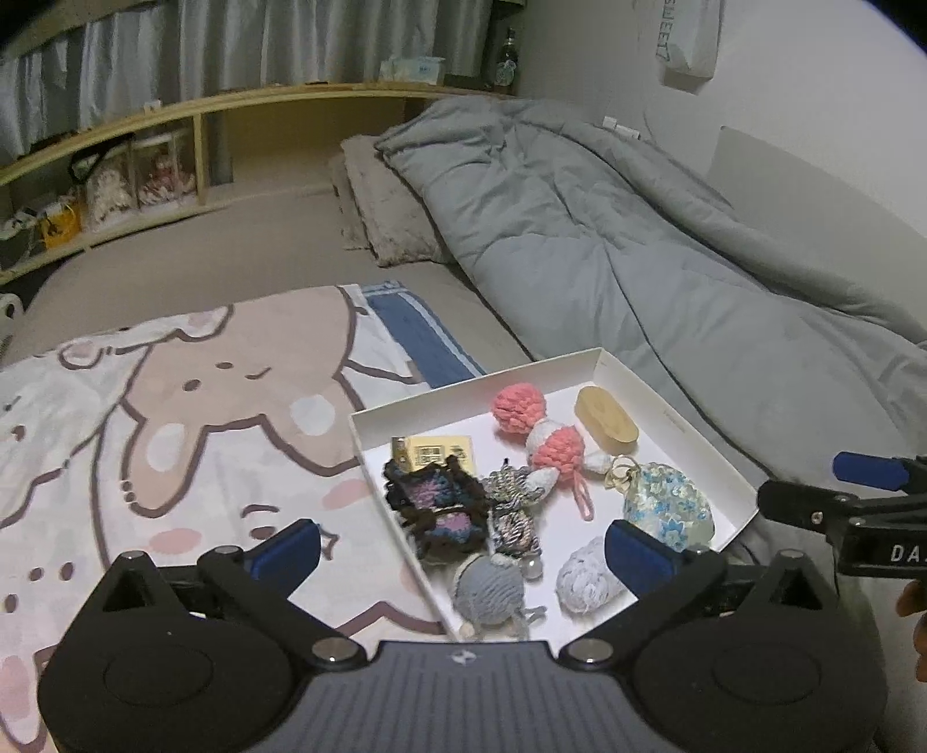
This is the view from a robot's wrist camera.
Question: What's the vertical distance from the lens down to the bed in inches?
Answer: 12.6 inches

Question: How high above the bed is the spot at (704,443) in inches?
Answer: 2.4 inches

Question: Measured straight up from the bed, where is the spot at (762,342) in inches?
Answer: 5.9 inches

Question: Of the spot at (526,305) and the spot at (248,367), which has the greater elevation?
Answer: the spot at (526,305)

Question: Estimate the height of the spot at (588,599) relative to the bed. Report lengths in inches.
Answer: 1.7 inches

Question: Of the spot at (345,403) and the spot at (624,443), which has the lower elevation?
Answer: the spot at (345,403)

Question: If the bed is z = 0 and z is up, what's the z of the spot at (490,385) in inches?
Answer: 1.4 inches

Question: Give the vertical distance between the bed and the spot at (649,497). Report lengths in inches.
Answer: 1.8 inches

